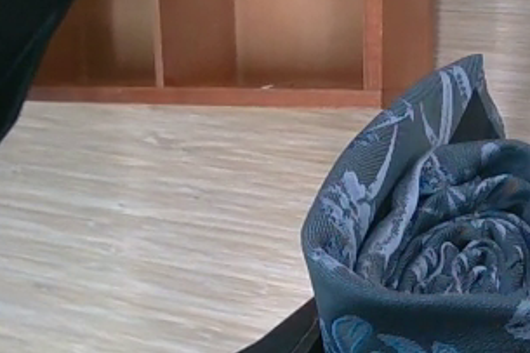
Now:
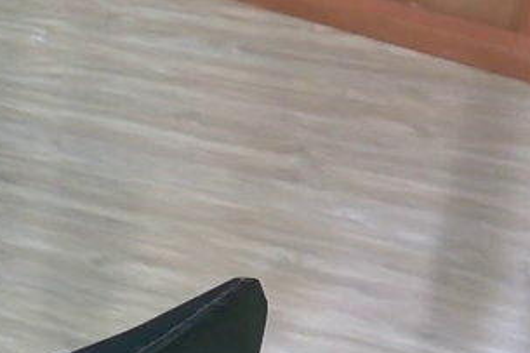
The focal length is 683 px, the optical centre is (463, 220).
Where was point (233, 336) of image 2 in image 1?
on the gripper
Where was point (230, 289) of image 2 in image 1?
on the gripper
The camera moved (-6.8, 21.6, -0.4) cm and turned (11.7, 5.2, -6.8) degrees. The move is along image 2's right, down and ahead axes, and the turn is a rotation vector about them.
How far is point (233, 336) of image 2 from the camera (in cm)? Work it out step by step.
Match in image 1: it moves with the camera, so can't triangulate
Depth ≈ 13.1 cm
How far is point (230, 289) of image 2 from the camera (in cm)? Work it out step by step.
Match in image 1: it moves with the camera, so can't triangulate
Depth ≈ 13.5 cm
